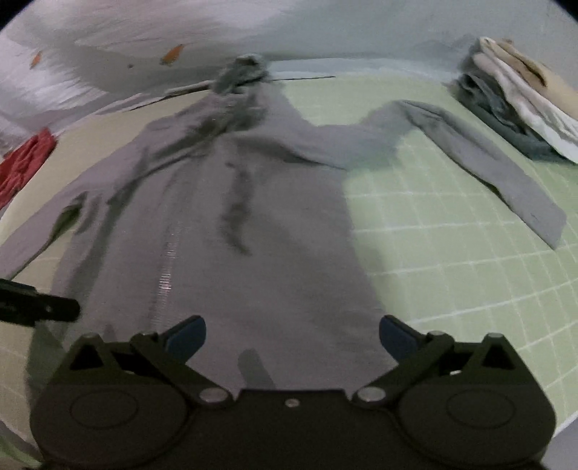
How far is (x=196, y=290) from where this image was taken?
20.6 cm

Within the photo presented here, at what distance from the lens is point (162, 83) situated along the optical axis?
0.49 metres

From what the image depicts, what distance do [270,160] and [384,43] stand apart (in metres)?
0.46

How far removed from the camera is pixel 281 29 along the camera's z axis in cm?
41.1

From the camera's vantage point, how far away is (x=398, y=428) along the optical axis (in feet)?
0.14

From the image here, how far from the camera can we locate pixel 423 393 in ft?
0.17

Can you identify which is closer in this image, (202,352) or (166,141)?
(202,352)

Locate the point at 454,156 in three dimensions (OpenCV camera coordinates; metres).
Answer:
(0.215, -0.128, 0.308)

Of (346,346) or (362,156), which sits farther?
(362,156)

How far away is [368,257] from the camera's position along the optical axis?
227 millimetres

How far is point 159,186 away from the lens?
0.945ft

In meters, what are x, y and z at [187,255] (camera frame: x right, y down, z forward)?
(-0.098, 0.006, 0.227)

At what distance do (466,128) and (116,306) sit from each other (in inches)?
19.27

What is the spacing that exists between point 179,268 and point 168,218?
0.226 ft

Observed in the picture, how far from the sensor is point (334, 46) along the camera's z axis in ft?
1.51

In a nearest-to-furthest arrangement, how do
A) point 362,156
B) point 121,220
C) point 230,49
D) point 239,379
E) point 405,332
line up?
point 405,332
point 239,379
point 121,220
point 362,156
point 230,49

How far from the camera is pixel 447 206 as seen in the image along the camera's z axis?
0.859 ft

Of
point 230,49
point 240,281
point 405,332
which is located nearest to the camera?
point 405,332

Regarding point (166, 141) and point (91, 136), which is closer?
point (166, 141)

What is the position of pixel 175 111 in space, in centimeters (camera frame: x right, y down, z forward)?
(-24.7, -27.8, 45.3)

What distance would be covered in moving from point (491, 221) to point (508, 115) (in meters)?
0.33

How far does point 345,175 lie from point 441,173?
126mm

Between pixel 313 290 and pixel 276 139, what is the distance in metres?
0.19
